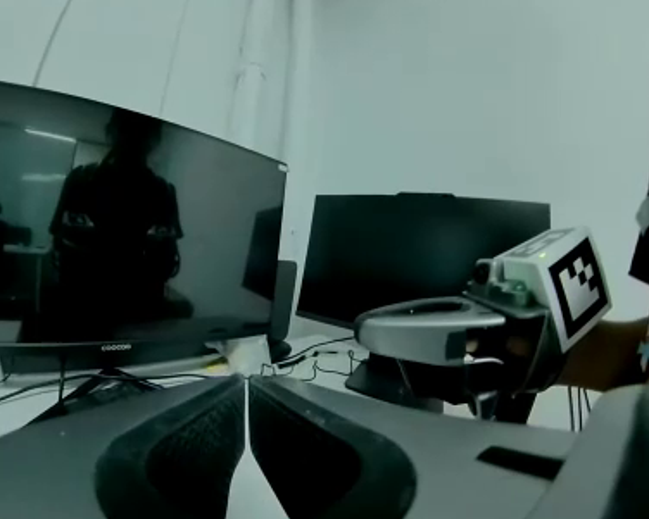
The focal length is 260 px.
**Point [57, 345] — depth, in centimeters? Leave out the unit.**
21.9

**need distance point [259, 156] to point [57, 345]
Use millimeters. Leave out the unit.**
469

